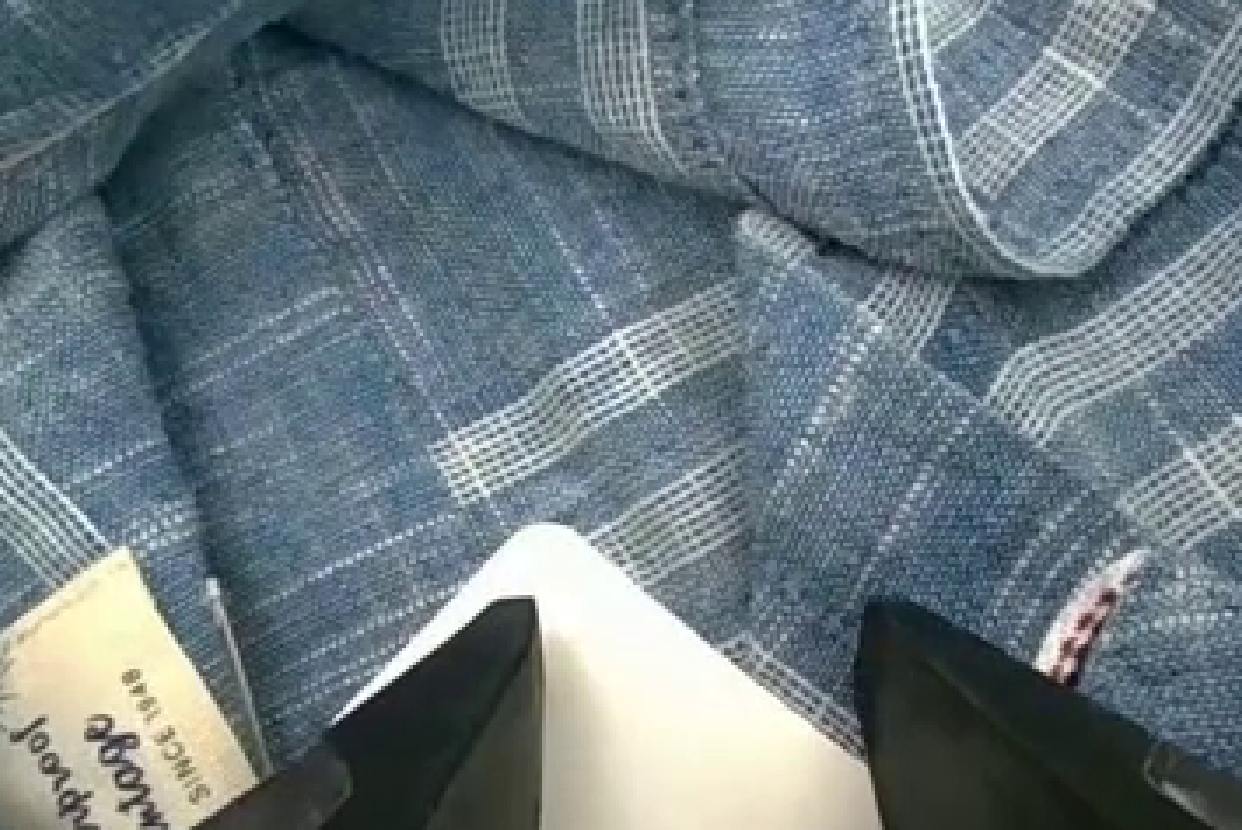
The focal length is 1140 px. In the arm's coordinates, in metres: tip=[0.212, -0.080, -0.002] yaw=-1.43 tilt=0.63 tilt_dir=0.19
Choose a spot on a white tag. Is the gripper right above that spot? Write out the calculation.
White tag: at (641, 782)
Spot straight below the gripper: (702, 657)
Error right in the image ≈ -0.006 m
Error up in the image ≈ -0.011 m
Image right, in the arm's axes = (cos(yaw), sin(yaw)) = (cos(-1.43), sin(-1.43)) = (0.140, -0.990)
Image up, in the arm's axes = (-sin(yaw), cos(yaw)) = (0.990, 0.140)
Move = error right · image right + error up · image up = -0.006 · (0.140, -0.990) + (-0.011) · (0.990, 0.140) = (-0.012, 0.004) m
New position = tip + move = (0.212, -0.080) + (-0.012, 0.004) = (0.200, -0.076) m
Length of the move = √((-0.012)² + 0.004²) = 0.013 m
Lined up (within 0.02 m)? 0.013 < 0.02, so yes
